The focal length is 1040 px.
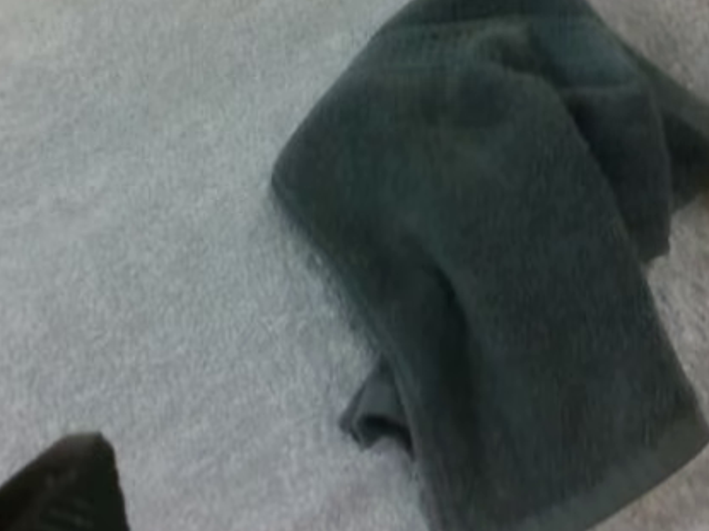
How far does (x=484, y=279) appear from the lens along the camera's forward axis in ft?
1.231

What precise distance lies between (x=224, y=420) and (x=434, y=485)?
0.090m

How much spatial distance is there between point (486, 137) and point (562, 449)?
0.120 m

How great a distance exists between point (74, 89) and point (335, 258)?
0.174 meters

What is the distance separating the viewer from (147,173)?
470 mm

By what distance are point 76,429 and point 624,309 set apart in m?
0.216

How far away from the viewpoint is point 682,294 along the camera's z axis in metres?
0.408

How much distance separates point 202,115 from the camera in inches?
18.95

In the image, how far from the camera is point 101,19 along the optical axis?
20.39 inches

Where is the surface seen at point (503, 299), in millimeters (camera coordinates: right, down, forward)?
(53, 12, 372)

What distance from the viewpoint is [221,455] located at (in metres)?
0.403

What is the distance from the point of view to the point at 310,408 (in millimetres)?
406

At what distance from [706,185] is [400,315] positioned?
145 mm

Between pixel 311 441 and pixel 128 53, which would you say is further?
pixel 128 53

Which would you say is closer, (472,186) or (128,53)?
(472,186)

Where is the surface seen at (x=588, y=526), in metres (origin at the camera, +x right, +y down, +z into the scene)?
(0.082, 0.091, 0.365)

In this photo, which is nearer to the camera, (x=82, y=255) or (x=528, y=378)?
(x=528, y=378)

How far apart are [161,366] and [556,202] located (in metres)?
0.170

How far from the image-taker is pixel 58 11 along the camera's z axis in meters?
0.524

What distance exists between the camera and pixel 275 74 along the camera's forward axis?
488mm

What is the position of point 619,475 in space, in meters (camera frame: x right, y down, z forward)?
(0.091, 0.072, 0.360)
